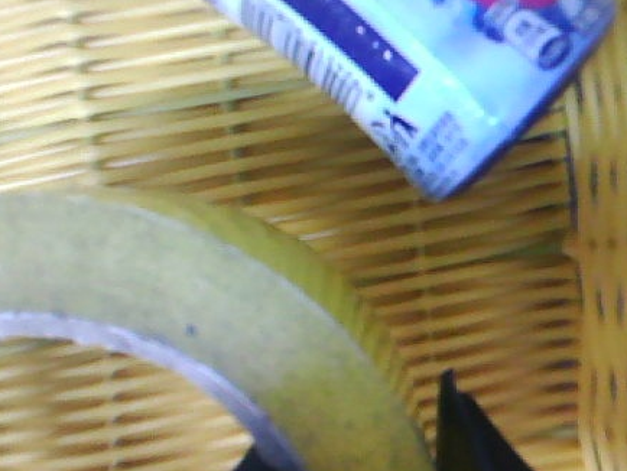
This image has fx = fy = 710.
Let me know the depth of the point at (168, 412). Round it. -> 17cm
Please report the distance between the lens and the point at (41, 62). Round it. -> 17cm
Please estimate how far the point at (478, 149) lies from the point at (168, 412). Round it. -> 10cm
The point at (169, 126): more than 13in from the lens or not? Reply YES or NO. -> NO
